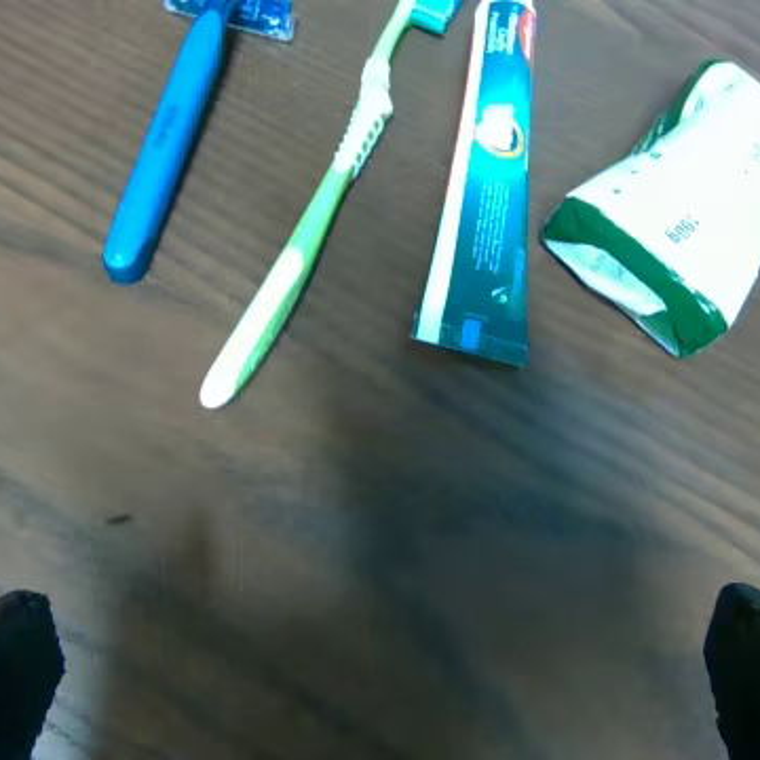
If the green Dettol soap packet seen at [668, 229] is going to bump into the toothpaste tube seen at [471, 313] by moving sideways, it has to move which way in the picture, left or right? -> Left.
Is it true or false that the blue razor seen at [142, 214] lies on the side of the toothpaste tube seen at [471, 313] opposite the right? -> True.
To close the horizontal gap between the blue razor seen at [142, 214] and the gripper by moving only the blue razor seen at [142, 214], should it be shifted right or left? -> Right.
